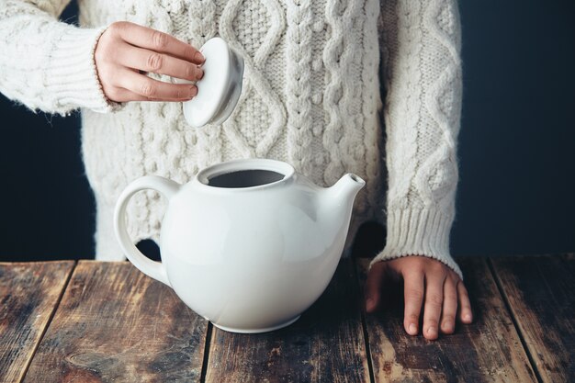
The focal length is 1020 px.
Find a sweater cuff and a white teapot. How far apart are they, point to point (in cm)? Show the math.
Sweater cuff: at (418, 236), depth ≈ 131.4 cm
White teapot: at (246, 242), depth ≈ 105.0 cm
Difference across the image ≈ 21.0 cm
Depth difference = 131.4 − 105.0 = 26.4 cm
Distance = √(difference across the image² + depth difference²) = √(21.0² + 26.4²) = 33.7 cm
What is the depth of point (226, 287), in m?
1.071
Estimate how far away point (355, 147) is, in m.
1.382
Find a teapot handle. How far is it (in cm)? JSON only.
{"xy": [123, 231], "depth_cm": 114.7}
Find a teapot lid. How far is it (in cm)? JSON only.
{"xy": [215, 85], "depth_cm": 106.7}
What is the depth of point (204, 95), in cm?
108.4
